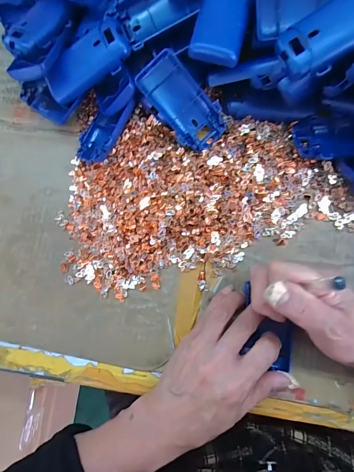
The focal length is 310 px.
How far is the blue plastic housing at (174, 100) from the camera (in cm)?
30.7
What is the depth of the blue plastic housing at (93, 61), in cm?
30.0
